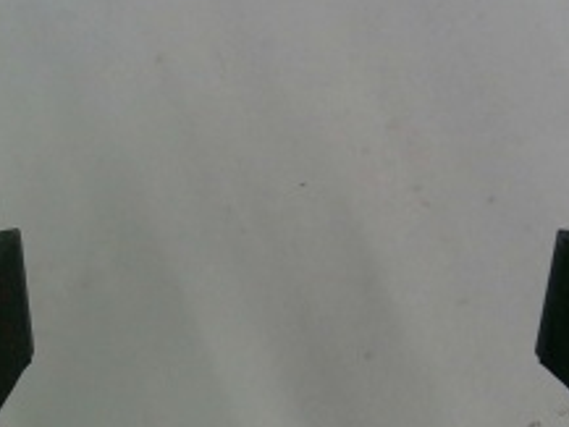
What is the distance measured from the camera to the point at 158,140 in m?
0.194

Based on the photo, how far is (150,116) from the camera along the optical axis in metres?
0.194

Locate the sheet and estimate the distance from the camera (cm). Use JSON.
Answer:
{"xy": [263, 231], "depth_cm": 19.3}

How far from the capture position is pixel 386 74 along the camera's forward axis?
0.193 meters

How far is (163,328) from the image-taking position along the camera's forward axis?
0.194m

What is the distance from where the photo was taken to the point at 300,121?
0.193m

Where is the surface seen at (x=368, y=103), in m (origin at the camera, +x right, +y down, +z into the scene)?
(0.027, -0.037, 0.193)

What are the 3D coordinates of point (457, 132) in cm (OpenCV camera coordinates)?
(5.6, -2.7, 19.3)

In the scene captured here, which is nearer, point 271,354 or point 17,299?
point 17,299

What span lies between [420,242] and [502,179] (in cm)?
3.3

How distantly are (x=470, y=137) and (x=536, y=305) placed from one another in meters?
0.058

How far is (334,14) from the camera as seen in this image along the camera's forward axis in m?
0.193

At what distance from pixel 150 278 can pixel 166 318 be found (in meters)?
0.015

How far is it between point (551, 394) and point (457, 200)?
7.0 cm

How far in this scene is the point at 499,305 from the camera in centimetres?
19.2

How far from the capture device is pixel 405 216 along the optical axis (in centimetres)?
19.3
